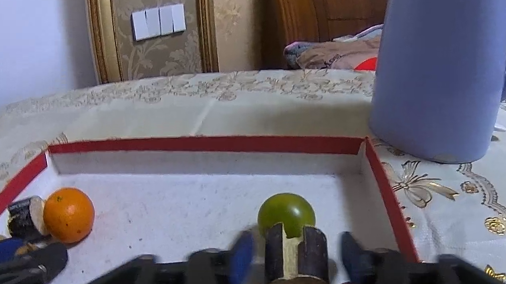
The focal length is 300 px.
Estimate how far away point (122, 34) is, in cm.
70.9
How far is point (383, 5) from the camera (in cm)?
141.7
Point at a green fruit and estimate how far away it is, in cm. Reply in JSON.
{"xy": [289, 210], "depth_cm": 16.8}
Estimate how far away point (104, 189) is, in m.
0.225
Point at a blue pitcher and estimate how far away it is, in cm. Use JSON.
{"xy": [443, 80], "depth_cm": 24.1}
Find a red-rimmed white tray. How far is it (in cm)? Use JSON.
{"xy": [169, 199], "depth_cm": 21.9}
